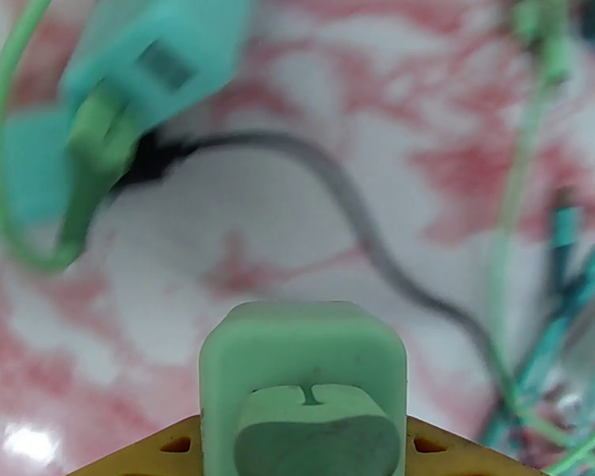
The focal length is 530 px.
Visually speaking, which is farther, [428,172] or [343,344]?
[428,172]

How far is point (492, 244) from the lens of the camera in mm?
173

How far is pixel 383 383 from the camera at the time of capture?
6.3cm

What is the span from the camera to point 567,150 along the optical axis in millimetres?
180

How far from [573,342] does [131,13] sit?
0.18 metres

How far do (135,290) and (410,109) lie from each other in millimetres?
102

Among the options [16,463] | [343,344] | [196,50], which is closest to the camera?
[343,344]

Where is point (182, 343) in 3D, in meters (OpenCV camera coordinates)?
(-0.034, 0.032, 0.154)

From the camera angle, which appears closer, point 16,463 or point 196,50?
point 196,50

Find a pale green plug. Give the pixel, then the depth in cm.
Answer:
(300, 373), 6.2 cm

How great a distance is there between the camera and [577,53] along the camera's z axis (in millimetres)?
180

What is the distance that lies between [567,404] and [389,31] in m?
0.16

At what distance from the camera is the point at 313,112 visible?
0.16 m

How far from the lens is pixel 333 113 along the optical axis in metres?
0.16

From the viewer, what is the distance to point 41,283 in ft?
0.47

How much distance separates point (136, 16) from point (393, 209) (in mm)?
98

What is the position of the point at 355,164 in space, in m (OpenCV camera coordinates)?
(0.018, -0.022, 0.162)

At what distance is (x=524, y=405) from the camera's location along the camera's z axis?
0.18 m
